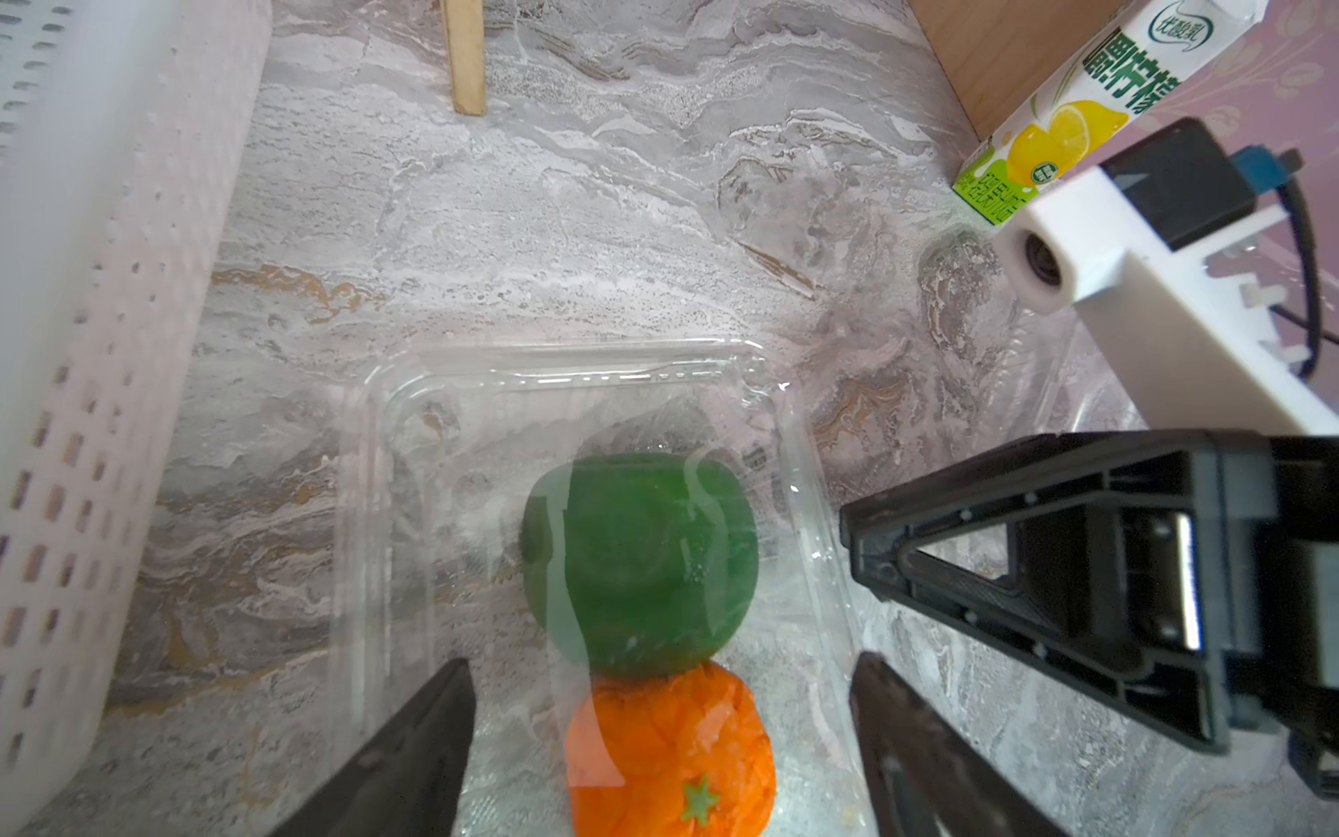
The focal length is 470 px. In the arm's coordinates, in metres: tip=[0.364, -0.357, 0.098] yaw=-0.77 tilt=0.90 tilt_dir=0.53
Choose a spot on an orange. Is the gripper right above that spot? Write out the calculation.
Orange: pixel (670, 753)
Where the gripper would land: (590, 650)
Error right in the image ≈ 0.019 m
Error up in the image ≈ -0.024 m
Image right, in the arm's axes = (cos(yaw), sin(yaw)) = (cos(-0.77), sin(-0.77)) = (0.718, -0.696)
Image up, in the arm's axes = (-sin(yaw), cos(yaw)) = (0.696, 0.718)
Move = error right · image right + error up · image up = 0.019 · (0.718, -0.696) + (-0.024) · (0.696, 0.718) = (-0.003, -0.030) m
New position = tip + move = (0.364, -0.357) + (-0.003, -0.030) = (0.361, -0.387) m
Length of the move = √((-0.003)² + (-0.030)²) = 0.030 m
Lined up (within 0.02 m)? 0.030 ≥ 0.02, so no
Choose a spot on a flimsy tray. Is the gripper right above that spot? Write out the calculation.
Flimsy tray: pixel (579, 362)
Where the gripper would land: (590, 650)
Error right in the image ≈ -0.011 m
Error up in the image ≈ 0.108 m
Image right, in the arm's axes = (cos(yaw), sin(yaw)) = (cos(-0.77), sin(-0.77)) = (0.718, -0.696)
Image up, in the arm's axes = (-sin(yaw), cos(yaw)) = (0.696, 0.718)
Move = error right · image right + error up · image up = -0.011 · (0.718, -0.696) + 0.108 · (0.696, 0.718) = (0.067, 0.085) m
New position = tip + move = (0.364, -0.357) + (0.067, 0.085) = (0.431, -0.272) m
Length of the move = √(0.067² + 0.085²) = 0.108 m
Lined up (within 0.02 m)? 0.108 ≥ 0.02, so no
